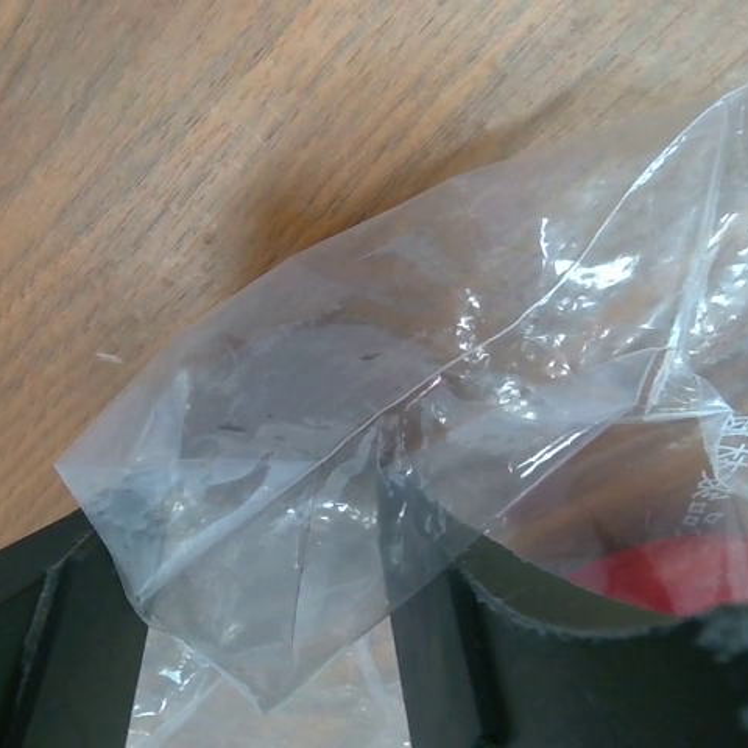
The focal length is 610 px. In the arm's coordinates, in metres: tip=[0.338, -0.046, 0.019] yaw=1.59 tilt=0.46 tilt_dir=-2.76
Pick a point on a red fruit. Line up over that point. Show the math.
Red fruit: at (667, 572)
Going straight down, the gripper lands at: (272, 479)
Gap right in the picture ~ 0.091 m
Gap up in the picture ~ -0.010 m
Picture right, in the arm's axes = (cos(yaw), sin(yaw)) = (cos(1.59), sin(1.59)) = (-0.019, 1.000)
Picture up, in the arm's axes = (-sin(yaw), cos(yaw)) = (-1.000, -0.019)
Move = gap right * picture right + gap up * picture up = 0.091 * (-0.019, 1.000) + (-0.010) * (-1.000, -0.019) = (0.008, 0.091) m
Target = tip + move = (0.338, -0.046) + (0.008, 0.091) = (0.346, 0.045) m
Length of the move = sqrt(0.008**2 + 0.091**2) = 0.091 m
Lined up before moving (within 0.02 m)? 0.091 >= 0.02, so no
